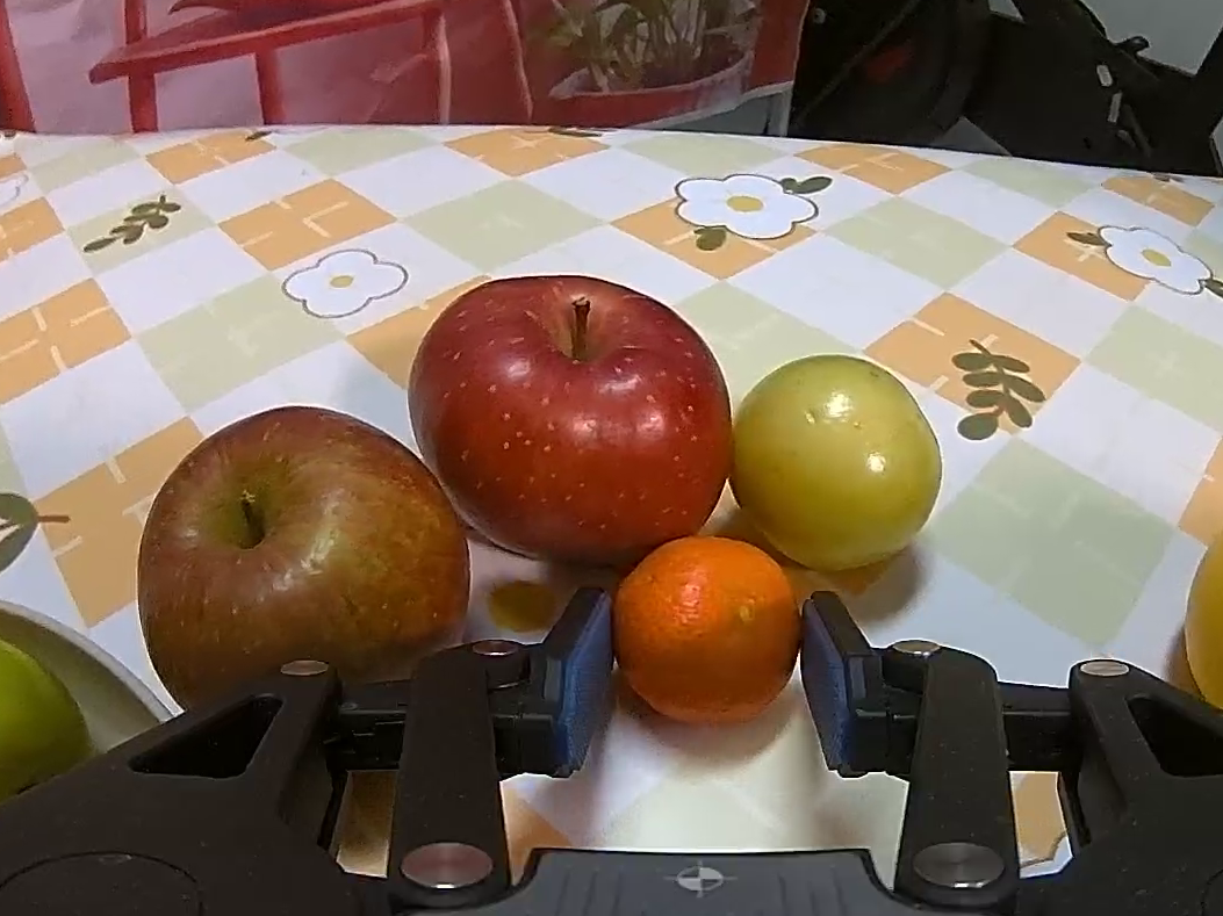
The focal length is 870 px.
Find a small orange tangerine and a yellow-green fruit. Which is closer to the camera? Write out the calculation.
Small orange tangerine: at (709, 628), depth ≈ 14.4 cm
Yellow-green fruit: at (836, 463), depth ≈ 17.4 cm
Depths: 14.4 < 17.4
Answer: small orange tangerine
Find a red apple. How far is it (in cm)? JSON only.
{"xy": [572, 417], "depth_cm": 15.9}
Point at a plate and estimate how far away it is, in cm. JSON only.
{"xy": [41, 643], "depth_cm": 12.9}
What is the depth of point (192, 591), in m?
0.120
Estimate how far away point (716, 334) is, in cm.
26.9
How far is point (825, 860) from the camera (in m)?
0.064
